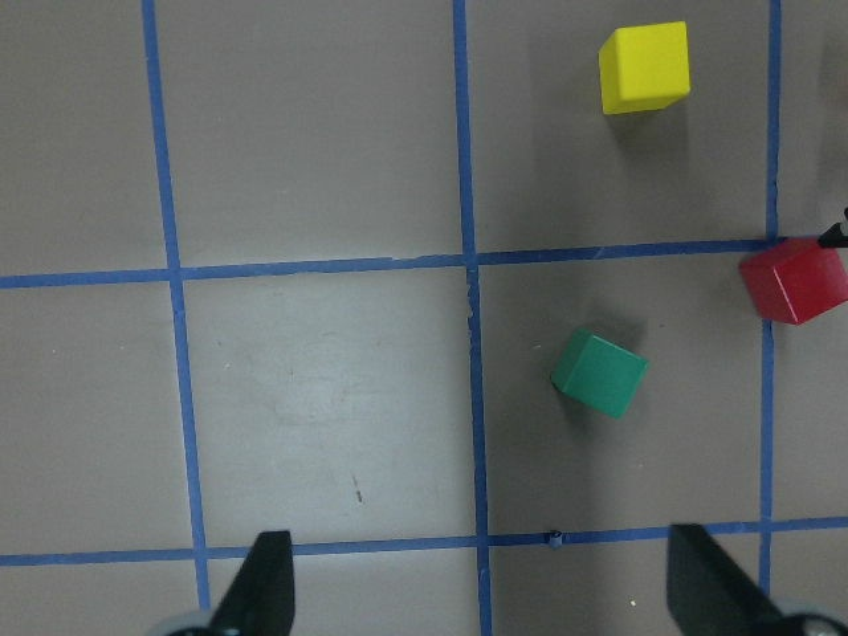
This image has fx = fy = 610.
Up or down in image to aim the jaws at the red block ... Up.
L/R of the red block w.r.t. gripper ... Right.
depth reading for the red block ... 44.6 cm.
